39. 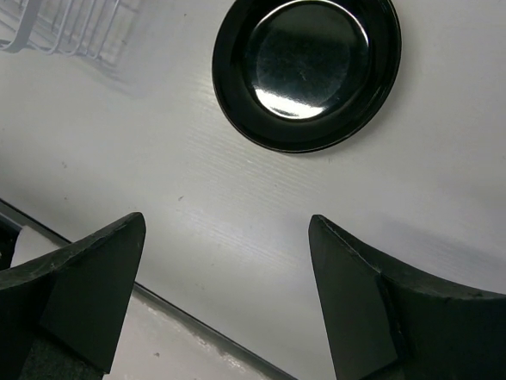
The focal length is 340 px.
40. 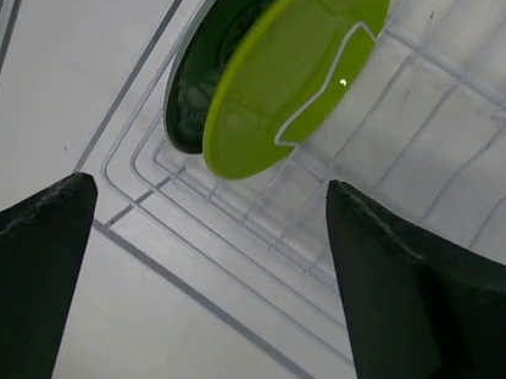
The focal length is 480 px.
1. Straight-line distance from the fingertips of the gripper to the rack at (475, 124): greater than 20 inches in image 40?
no
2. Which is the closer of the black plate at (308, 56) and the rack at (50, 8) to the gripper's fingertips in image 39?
the black plate
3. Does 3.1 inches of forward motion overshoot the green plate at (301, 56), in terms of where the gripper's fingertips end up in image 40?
no
